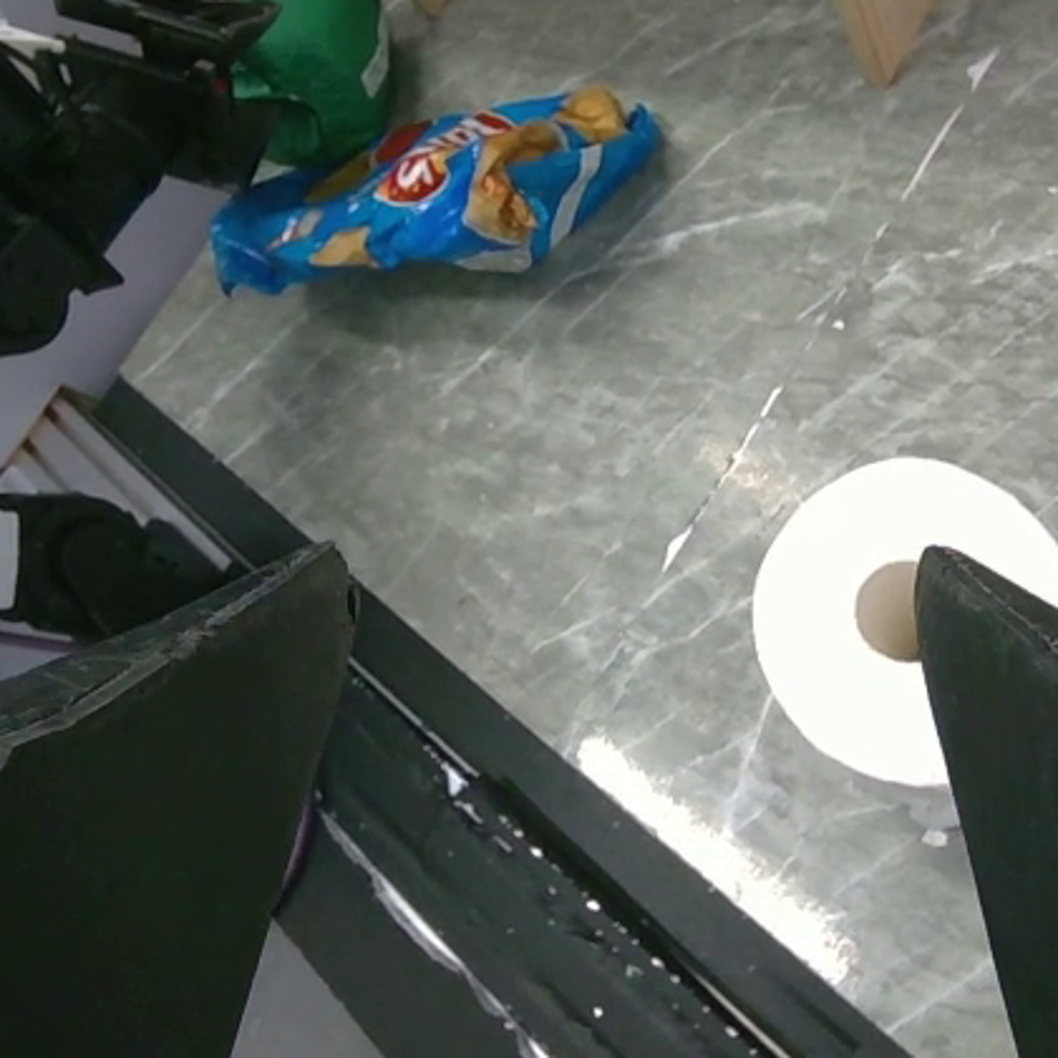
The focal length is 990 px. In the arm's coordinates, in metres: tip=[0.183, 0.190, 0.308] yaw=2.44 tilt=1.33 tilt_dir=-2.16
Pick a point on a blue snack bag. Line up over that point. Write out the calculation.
Blue snack bag: at (474, 190)
Spot straight below the gripper: (980, 779)
Offset right in the image ≈ -0.196 m
Offset up in the image ≈ 0.283 m
Image right, in the arm's axes = (cos(yaw), sin(yaw)) = (cos(2.44), sin(2.44)) = (-0.764, 0.645)
Image up, in the arm's axes = (-sin(yaw), cos(yaw)) = (-0.645, -0.764)
Move = offset right * image right + offset up * image up = -0.196 * (-0.764, 0.645) + 0.283 * (-0.645, -0.764) = (-0.033, -0.343) m
Goal = tip + move = (0.183, 0.190) + (-0.033, -0.343) = (0.150, -0.153) m
Distance to move = sqrt((-0.033)^2 + (-0.343)^2) = 0.345 m
Lined up already (within 0.02 m)? 0.345 >= 0.02, so no
